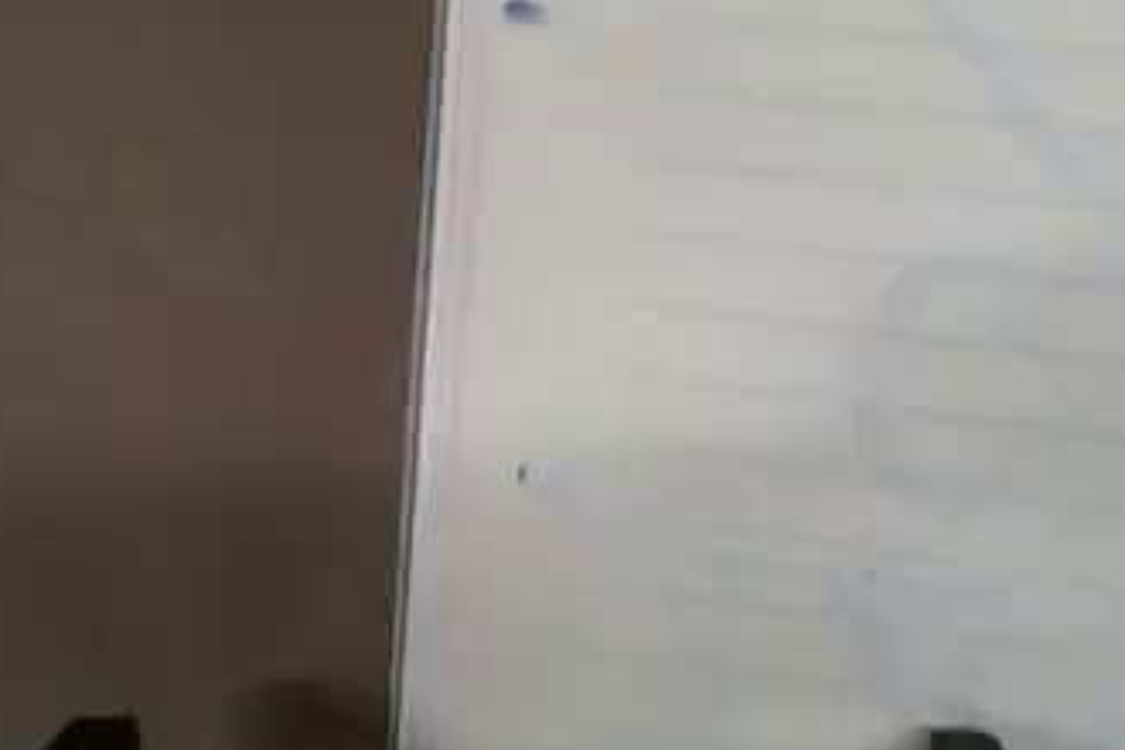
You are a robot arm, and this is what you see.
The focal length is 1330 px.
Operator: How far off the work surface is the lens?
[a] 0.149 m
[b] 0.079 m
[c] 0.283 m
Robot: [a] 0.149 m
